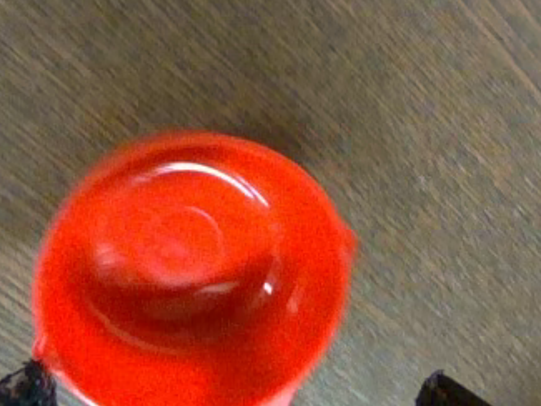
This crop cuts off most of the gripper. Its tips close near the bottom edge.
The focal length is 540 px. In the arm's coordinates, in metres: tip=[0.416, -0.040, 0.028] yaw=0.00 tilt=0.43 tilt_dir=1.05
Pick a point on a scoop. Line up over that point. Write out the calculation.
Scoop: at (190, 278)
Going straight down, the gripper lands at: (211, 344)
Error right in the picture ≈ -0.005 m
Error up in the picture ≈ 0.016 m
Picture right, in the arm's axes = (cos(yaw), sin(yaw)) = (cos(0.00), sin(0.00)) = (1.000, 0.000)
Picture up, in the arm's axes = (-sin(yaw), cos(yaw)) = (0.000, 1.000)
Move = error right · picture right + error up · picture up = -0.005 · (1.000, 0.000) + 0.016 · (0.000, 1.000) = (-0.005, 0.016) m
Goal = tip + move = (0.416, -0.040) + (-0.005, 0.016) = (0.411, -0.024) m
Length of the move = √((-0.005)² + 0.016²) = 0.017 m
Lined up already (within 0.02 m)? 0.017 < 0.02, so yes
